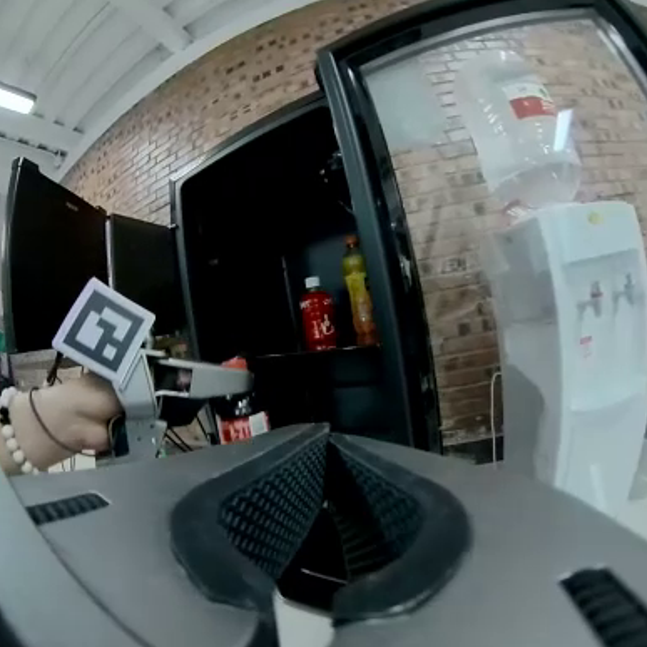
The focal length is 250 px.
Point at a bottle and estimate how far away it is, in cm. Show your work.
Pixel: (353, 258)
Edges: (348, 236), (367, 345)
Size in pixels = √((367 − 348)² + (345 − 236)²) = 111 px
Real size ≈ 24.1 cm
Depth = focal length × real size / size in pixels = 250 × 24.1 / 111 = 54.3 cm
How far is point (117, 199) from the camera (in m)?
1.430
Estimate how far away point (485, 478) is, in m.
0.060
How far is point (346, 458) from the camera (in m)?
0.090
